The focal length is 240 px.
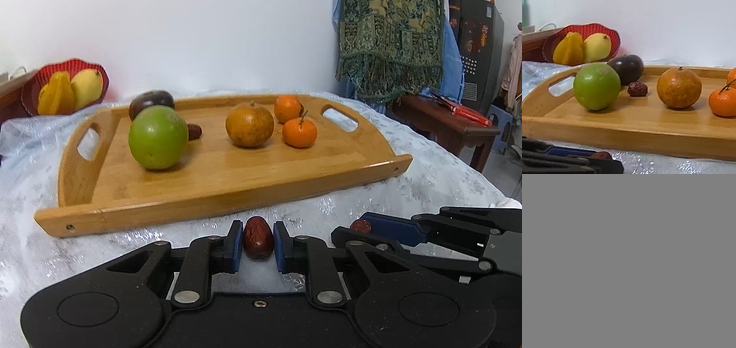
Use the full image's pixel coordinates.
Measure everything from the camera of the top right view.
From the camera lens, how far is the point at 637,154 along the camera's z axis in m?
0.218

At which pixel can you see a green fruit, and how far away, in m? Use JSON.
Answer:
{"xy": [596, 86], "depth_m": 0.287}

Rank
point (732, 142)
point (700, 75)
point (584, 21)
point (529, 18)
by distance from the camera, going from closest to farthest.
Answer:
point (732, 142), point (700, 75), point (584, 21), point (529, 18)

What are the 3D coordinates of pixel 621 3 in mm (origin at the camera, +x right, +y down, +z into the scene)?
(-32, -270, 758)

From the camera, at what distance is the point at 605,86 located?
11.38 inches

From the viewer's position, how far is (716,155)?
190 mm

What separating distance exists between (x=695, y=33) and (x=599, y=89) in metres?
0.501

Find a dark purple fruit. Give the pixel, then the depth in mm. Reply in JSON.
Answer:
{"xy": [627, 67], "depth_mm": 393}

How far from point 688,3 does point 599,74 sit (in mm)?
503

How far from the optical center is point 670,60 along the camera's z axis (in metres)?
0.738

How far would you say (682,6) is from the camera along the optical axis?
693 millimetres

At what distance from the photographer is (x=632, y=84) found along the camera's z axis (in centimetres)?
35.1

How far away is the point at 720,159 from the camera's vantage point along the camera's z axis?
7.49 inches

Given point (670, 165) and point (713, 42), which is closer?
point (670, 165)

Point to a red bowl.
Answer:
(606, 30)

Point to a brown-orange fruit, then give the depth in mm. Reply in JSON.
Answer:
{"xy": [679, 87], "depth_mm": 273}

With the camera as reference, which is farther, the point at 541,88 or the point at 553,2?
the point at 553,2

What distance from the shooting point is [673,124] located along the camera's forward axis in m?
0.256

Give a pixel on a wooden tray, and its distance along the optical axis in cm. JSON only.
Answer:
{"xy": [672, 137], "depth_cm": 20.0}

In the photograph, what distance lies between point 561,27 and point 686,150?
0.692 meters

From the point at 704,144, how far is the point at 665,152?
3.6 centimetres

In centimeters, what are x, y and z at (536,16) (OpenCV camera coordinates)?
(-37.1, -28.2, 88.9)
